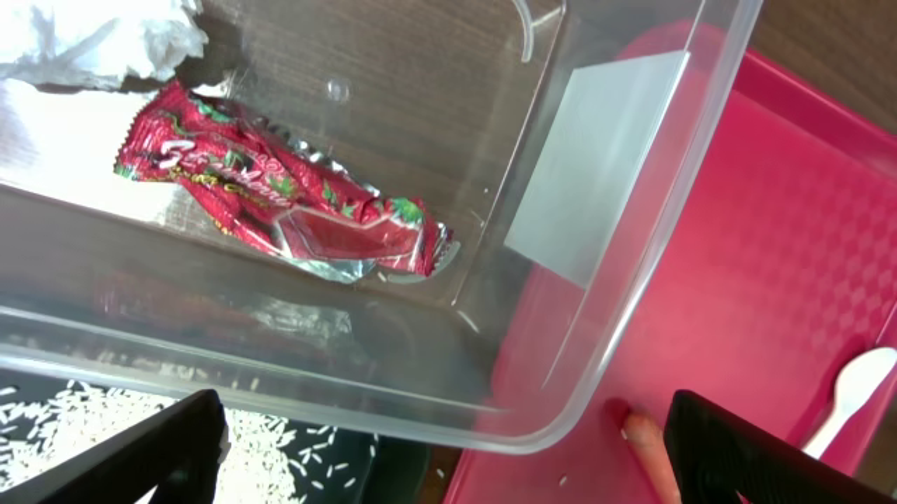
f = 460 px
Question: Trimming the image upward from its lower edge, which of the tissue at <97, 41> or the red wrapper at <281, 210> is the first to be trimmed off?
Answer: the red wrapper

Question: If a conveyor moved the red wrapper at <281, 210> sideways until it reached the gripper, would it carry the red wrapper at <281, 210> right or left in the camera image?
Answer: right

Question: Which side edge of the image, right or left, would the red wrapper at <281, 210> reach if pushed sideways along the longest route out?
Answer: right

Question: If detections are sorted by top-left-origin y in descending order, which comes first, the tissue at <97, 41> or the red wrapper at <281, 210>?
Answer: the red wrapper

